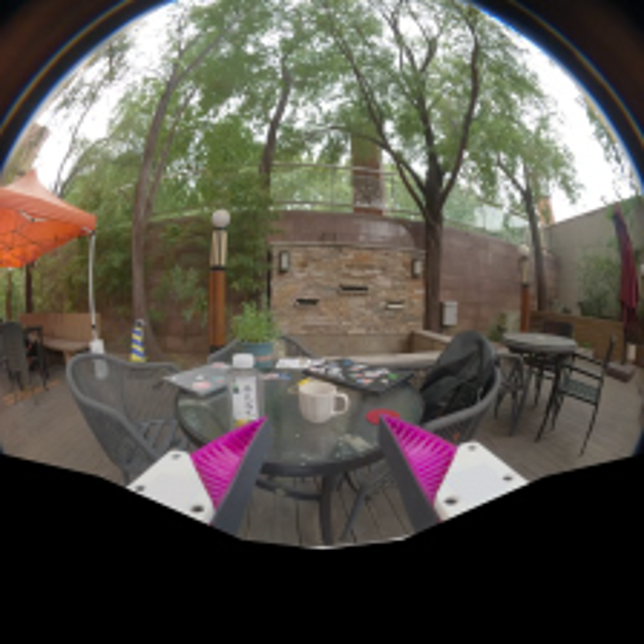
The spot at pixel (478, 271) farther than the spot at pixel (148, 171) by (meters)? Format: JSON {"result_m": 1.71}
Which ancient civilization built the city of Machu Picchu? Machu Picchu was built by the Inca civilization.
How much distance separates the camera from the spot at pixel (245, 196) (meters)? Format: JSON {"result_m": 3.06}
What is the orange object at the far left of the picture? It is an orange canopy.
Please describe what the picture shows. The picture shows an outdoor patio with a glass table holding a mug, a bottle and other items, surrounded by chairs, trees and a stone-panelled wall, with two magenta gripper fingers in the foreground.
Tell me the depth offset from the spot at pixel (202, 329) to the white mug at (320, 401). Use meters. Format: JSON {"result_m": -2.63}
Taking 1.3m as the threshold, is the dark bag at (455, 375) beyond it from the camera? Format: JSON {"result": false}
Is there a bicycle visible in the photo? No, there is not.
